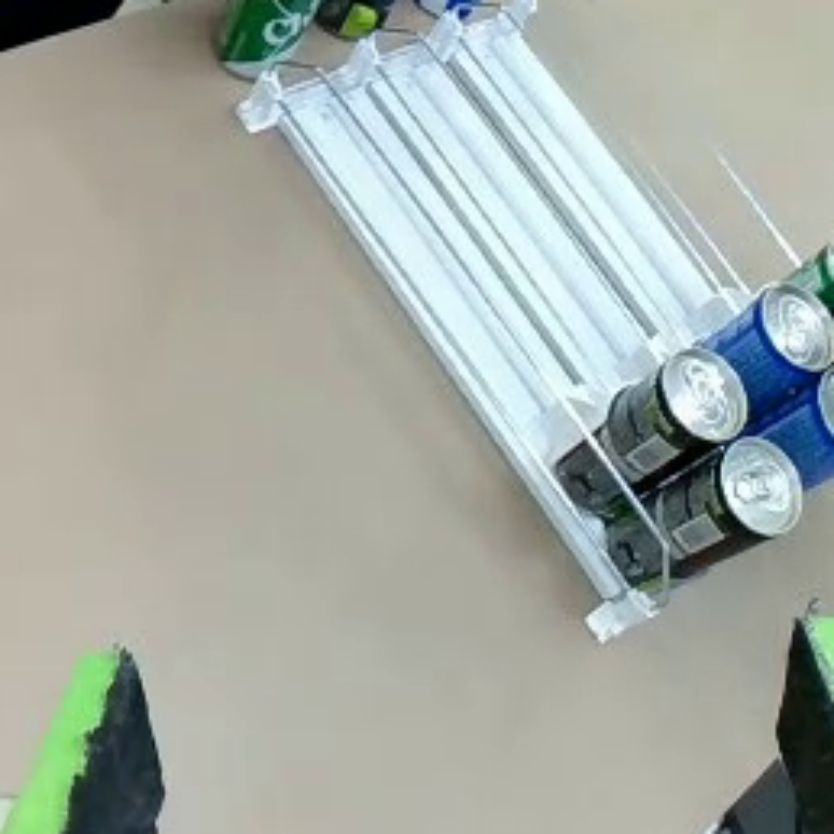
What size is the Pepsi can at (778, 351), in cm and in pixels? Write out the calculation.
True span ≈ 5.3 cm
Edges: (746, 308), (806, 388)
Apparent span = √((806 − 746)² + (388 − 308)²) = 100 px
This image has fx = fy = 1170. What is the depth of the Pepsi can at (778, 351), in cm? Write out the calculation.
Distance = focal length × true span / apparent span = 1170 × 5.3 / 100 = 62.0 cm
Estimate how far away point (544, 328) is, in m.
0.707
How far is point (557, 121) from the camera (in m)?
0.787
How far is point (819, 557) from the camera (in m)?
0.722
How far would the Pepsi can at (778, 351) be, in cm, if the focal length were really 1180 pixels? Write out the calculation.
Distance = focal length × true span / apparent span = 1180 × 5.3 / 100 = 62.5 cm
